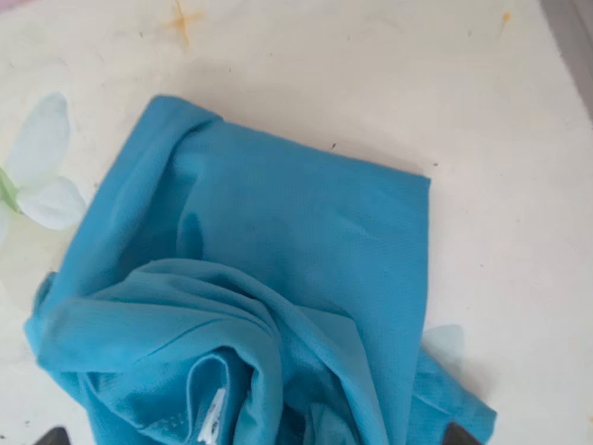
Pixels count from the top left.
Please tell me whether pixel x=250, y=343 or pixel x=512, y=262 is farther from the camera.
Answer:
Pixel x=512, y=262.
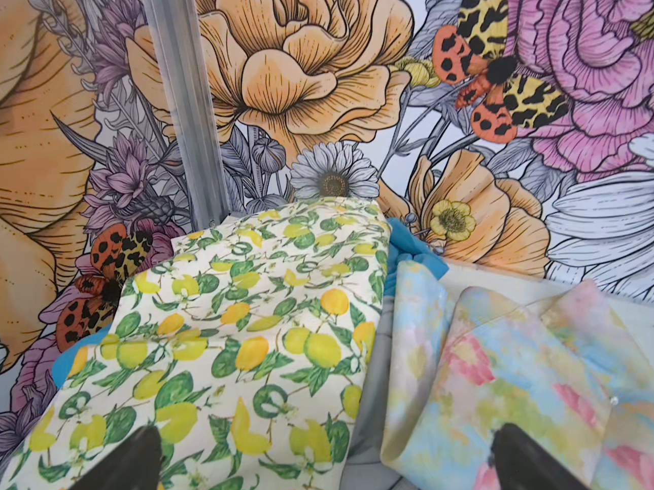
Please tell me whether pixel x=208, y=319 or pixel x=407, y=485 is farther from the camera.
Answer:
Pixel x=208, y=319.
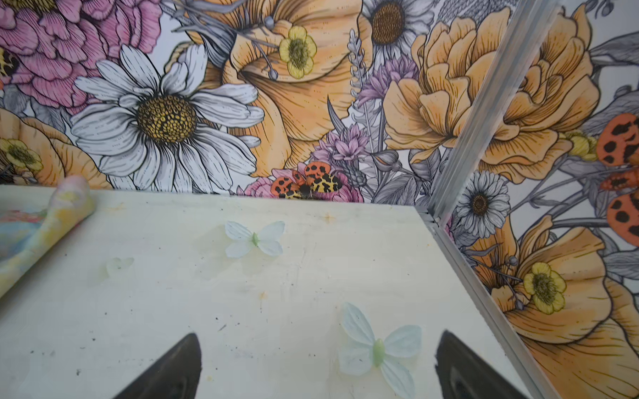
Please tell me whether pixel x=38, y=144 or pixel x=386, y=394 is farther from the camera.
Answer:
Pixel x=38, y=144.
